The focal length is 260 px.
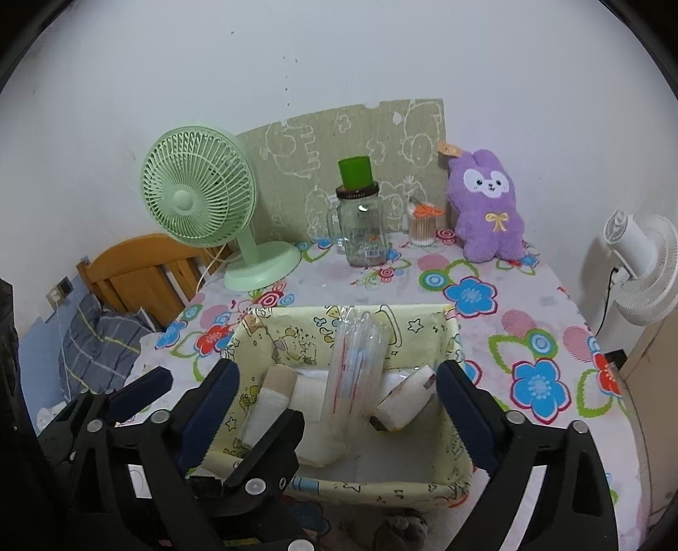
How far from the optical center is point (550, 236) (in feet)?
1.574

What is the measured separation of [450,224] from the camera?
52.6cm

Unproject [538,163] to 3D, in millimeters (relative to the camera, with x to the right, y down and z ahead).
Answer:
(439, -277, 391)

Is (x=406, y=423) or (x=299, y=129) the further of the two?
(x=299, y=129)

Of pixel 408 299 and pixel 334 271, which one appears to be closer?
pixel 408 299

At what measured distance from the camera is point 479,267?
39.5cm

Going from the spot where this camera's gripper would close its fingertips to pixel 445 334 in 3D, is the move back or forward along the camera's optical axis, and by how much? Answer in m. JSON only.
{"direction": "forward", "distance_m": 0.066}

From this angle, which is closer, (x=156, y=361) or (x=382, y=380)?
(x=382, y=380)

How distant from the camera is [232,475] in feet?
0.215

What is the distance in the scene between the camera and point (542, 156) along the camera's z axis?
37.8 centimetres

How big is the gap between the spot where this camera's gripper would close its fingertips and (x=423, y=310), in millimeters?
110

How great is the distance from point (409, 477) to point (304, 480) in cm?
11.1

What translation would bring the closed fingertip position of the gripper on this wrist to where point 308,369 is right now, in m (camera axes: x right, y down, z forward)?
(-0.033, 0.052, 0.153)

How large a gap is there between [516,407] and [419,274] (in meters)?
0.264

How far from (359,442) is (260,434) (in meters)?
0.089

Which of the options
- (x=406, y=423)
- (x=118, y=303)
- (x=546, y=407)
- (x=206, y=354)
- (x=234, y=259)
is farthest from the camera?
(x=118, y=303)

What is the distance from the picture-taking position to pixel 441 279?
0.391 meters

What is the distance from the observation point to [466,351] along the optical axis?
27.4 centimetres

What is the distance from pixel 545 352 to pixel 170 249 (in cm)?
86.3

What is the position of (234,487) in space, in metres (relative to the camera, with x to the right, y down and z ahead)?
(-0.033, 0.063, 0.061)

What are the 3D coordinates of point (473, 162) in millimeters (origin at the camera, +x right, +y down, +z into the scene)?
(254, -238, 397)

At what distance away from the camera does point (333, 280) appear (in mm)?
448

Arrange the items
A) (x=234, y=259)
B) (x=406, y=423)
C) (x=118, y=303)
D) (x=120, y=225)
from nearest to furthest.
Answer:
(x=406, y=423) → (x=234, y=259) → (x=120, y=225) → (x=118, y=303)

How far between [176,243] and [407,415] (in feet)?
2.356

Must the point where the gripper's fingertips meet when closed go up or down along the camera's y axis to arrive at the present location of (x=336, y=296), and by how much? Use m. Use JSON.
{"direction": "up", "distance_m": 0.027}

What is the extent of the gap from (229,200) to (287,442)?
13.63 inches

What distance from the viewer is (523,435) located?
55 millimetres
